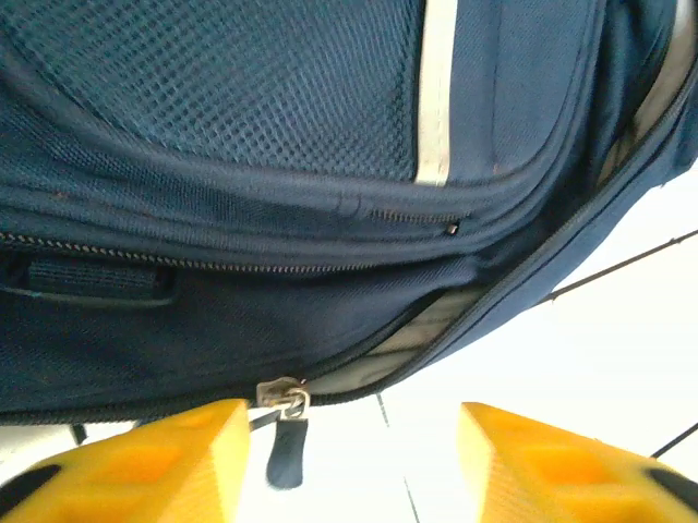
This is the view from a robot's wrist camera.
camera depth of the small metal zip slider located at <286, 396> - 12.0 cm.
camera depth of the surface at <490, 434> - 7.4 cm.
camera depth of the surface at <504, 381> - 19.2 cm.
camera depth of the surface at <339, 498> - 16.1 cm.
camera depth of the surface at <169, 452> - 7.1 cm.
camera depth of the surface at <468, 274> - 14.8 cm.
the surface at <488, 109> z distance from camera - 12.2 cm.
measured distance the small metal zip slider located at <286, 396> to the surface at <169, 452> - 5.2 cm.
